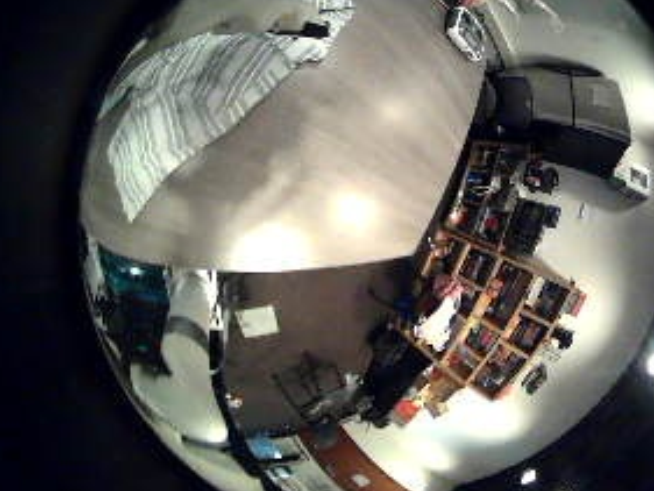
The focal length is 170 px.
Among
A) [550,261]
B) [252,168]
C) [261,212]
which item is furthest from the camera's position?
[550,261]

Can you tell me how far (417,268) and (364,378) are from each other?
1.954 meters

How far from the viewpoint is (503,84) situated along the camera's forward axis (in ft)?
1.565

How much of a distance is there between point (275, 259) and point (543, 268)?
7.180 feet

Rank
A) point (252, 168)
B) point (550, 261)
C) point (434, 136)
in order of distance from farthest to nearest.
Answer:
point (550, 261), point (434, 136), point (252, 168)

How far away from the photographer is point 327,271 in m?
1.418

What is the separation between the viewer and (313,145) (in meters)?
0.272

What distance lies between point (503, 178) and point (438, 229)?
39.74 inches

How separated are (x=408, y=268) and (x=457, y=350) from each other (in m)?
1.203

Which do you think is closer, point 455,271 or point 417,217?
point 417,217

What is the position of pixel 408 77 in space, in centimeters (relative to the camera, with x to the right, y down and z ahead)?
(14.3, -36.8, 24.7)

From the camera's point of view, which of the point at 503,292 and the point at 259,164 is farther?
the point at 503,292

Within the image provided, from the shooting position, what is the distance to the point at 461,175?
5.314ft

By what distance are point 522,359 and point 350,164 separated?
2.390m

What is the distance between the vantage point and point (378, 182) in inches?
13.57

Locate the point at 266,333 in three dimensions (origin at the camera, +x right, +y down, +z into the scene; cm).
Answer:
(-54.2, 72.5, 143.9)

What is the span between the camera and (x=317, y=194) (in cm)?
31.4

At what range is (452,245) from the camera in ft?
5.534

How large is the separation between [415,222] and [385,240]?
113 millimetres

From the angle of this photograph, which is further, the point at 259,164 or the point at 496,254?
the point at 496,254

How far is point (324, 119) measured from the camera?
25.7 centimetres

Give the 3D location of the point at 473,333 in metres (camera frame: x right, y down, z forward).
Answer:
(1.488, 1.069, 1.365)

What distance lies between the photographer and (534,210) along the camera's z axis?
80.1 centimetres
